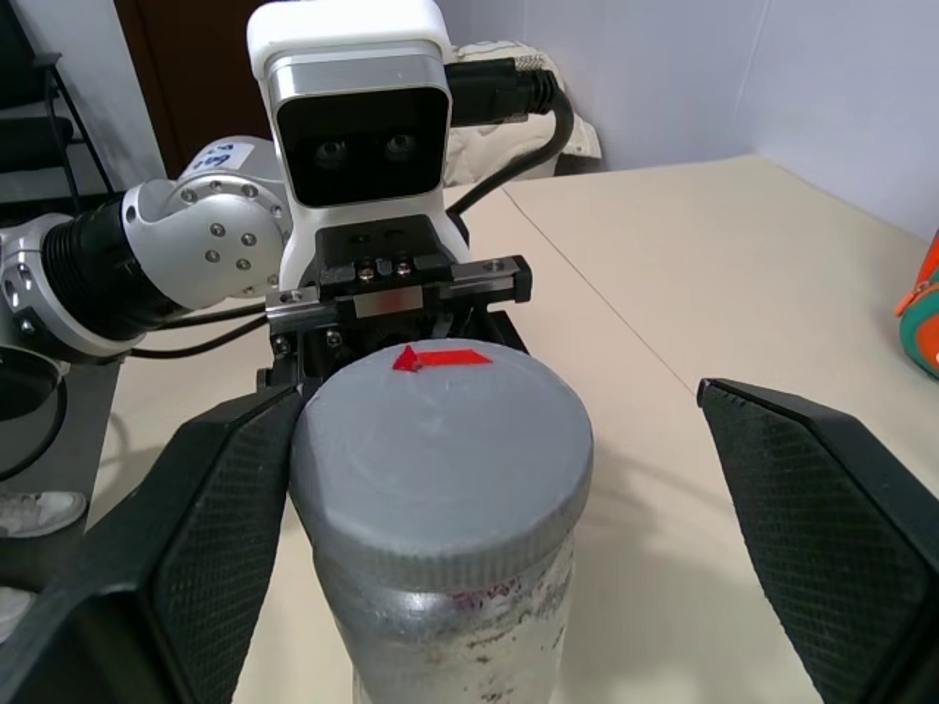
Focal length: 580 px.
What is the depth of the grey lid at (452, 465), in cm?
8.8
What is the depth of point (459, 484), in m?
0.081
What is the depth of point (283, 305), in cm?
15.3
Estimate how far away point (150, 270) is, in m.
0.229
